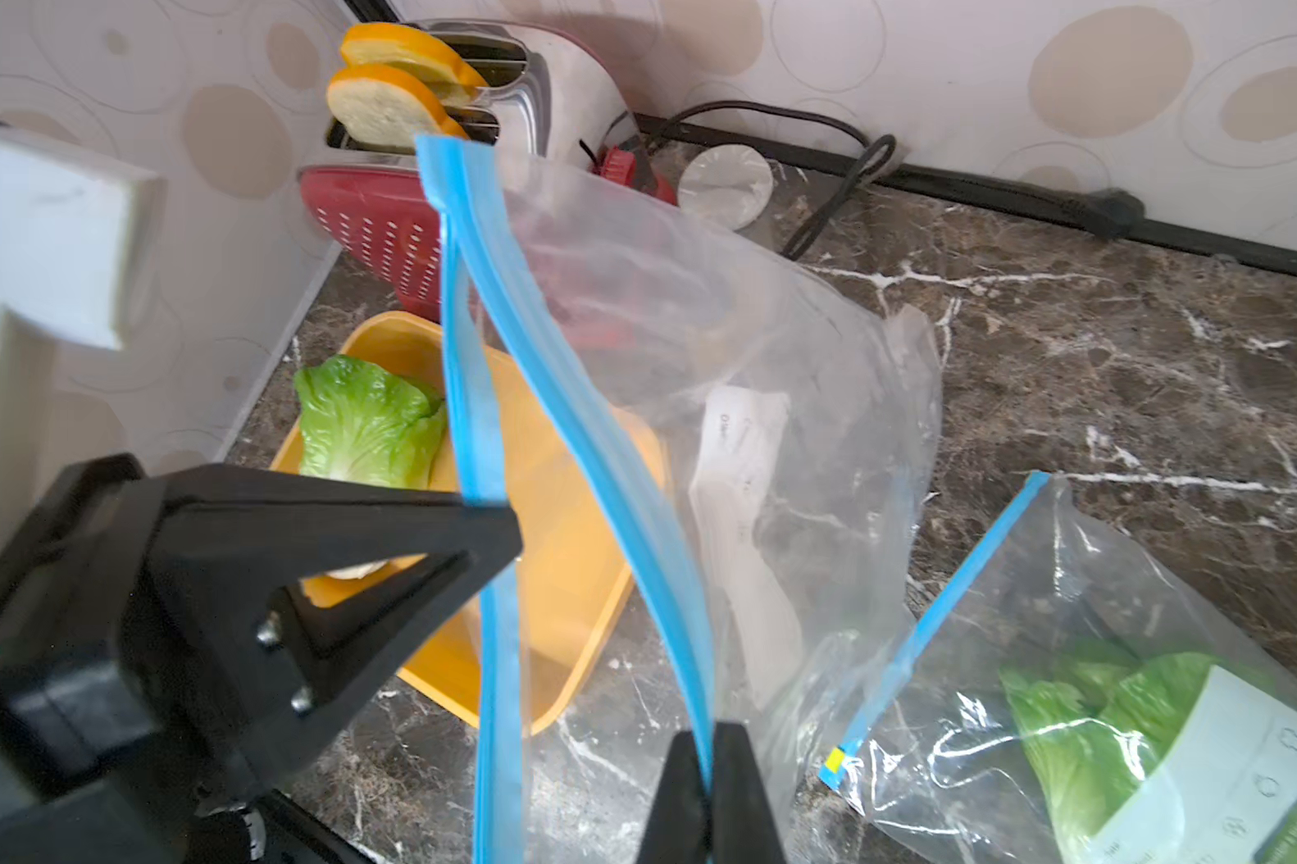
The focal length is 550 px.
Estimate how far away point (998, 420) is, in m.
0.47
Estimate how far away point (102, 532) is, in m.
0.12
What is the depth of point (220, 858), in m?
0.45
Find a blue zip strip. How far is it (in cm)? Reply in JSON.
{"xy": [899, 670], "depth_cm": 38.0}
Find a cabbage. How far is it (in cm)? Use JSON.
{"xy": [375, 421], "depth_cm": 46.7}
